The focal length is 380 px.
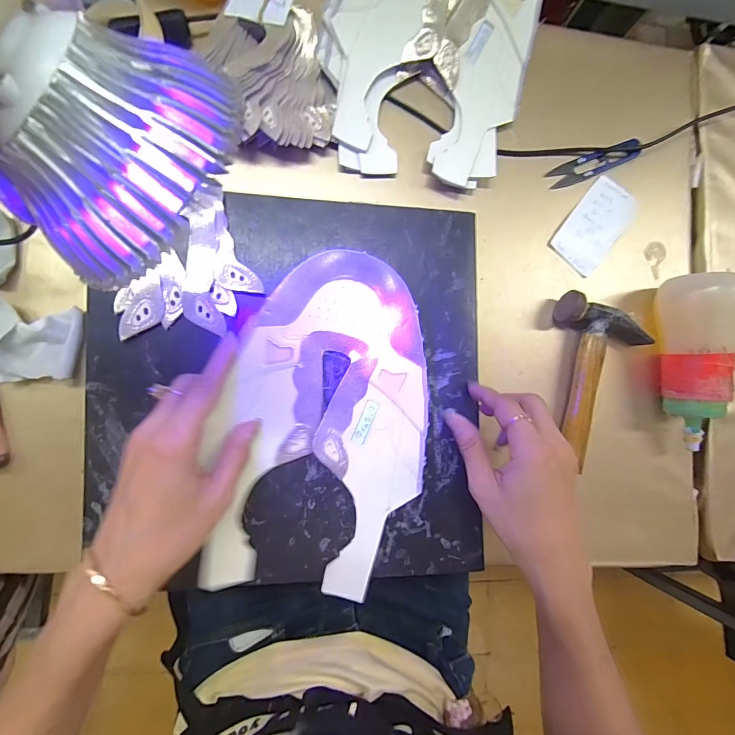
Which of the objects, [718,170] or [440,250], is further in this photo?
[718,170]

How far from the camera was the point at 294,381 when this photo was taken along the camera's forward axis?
0.956ft

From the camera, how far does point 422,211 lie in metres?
0.323

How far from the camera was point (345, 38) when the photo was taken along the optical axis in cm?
32.4

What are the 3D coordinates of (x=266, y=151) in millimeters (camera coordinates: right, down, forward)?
(-90, -191, 333)

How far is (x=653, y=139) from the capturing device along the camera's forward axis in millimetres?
375

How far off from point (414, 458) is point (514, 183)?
0.276 metres

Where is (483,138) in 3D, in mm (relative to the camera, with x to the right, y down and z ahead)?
(107, -211, 350)

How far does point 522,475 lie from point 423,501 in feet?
0.287

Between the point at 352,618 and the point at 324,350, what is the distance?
0.255 meters

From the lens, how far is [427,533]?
0.308 metres

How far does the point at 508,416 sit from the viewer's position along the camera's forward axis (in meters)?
0.274

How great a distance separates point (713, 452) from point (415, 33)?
0.480 meters

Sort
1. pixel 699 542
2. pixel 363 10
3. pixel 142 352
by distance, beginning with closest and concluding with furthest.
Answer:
pixel 142 352, pixel 363 10, pixel 699 542

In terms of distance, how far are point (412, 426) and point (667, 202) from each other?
0.355 metres

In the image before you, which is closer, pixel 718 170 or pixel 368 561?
pixel 368 561

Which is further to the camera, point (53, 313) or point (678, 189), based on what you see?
point (678, 189)

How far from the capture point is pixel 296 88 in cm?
31.9

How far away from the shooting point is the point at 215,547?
0.874 feet

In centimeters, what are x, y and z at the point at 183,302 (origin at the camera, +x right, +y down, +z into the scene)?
(-14.0, -5.0, 28.7)

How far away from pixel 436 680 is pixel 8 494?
1.281ft

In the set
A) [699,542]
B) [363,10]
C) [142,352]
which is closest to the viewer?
[142,352]

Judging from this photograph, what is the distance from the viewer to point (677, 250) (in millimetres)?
383
